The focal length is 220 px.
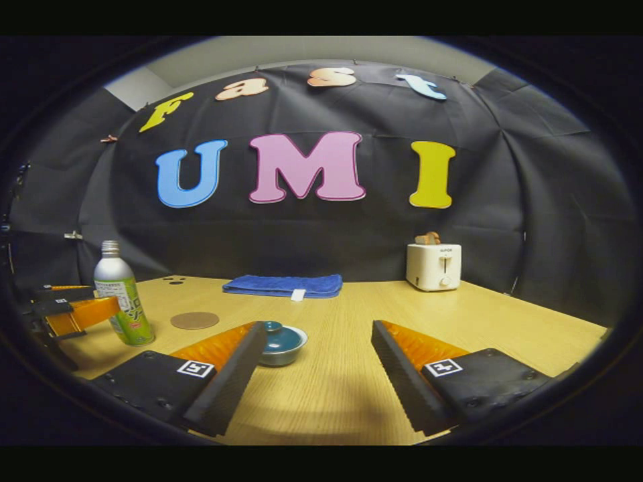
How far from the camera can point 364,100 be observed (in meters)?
0.539

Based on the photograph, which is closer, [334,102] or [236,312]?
[236,312]

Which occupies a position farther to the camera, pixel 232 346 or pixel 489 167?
pixel 489 167

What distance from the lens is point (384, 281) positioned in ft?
2.355

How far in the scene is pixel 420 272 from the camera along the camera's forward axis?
1.859 ft

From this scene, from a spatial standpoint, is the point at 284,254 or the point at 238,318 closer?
the point at 238,318

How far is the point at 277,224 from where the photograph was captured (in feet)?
2.214

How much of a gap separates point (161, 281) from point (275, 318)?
60.4 cm

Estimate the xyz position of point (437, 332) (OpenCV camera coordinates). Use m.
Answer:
(0.194, 0.170, 0.283)

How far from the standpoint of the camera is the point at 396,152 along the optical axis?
1.906 ft

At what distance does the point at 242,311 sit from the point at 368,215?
1.567 ft

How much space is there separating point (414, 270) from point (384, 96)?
661mm

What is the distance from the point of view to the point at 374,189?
2.045 ft

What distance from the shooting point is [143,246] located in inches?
27.58

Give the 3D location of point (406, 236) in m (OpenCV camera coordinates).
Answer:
(0.283, -0.018, 0.663)

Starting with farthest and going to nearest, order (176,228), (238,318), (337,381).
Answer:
(176,228) → (238,318) → (337,381)

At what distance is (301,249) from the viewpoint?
694 millimetres

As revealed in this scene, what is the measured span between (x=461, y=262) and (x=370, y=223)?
0.372 m

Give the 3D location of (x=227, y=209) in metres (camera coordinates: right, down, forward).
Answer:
(-0.318, -0.124, 0.662)

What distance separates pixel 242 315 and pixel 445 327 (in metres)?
0.399

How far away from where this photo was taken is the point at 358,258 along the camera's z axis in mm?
694

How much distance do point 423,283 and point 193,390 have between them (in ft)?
1.988

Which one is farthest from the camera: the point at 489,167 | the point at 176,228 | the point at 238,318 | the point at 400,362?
the point at 176,228
